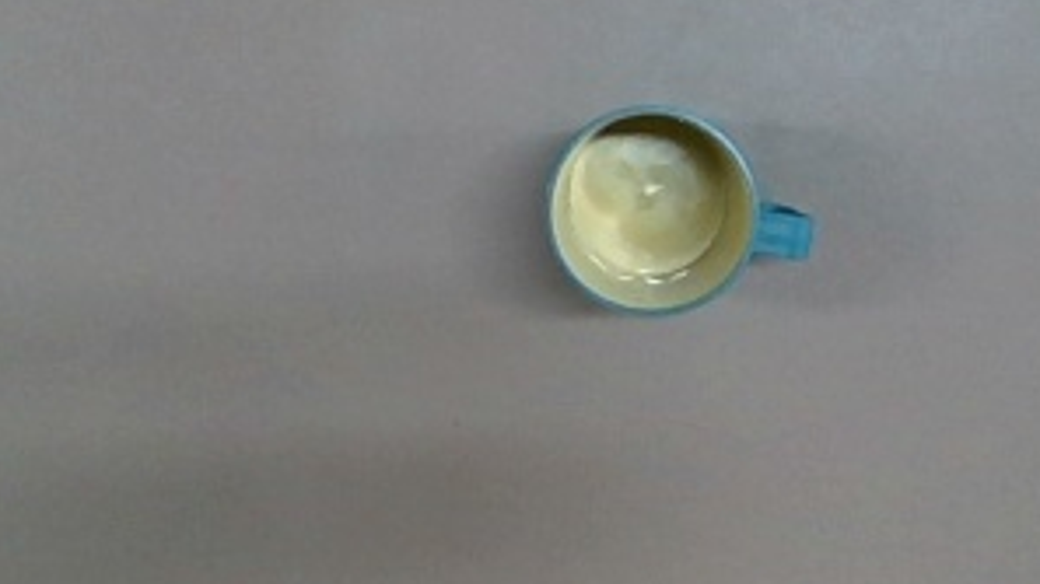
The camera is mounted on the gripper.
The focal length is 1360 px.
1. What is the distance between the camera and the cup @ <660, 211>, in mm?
about 618 mm
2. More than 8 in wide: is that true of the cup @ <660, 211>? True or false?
false
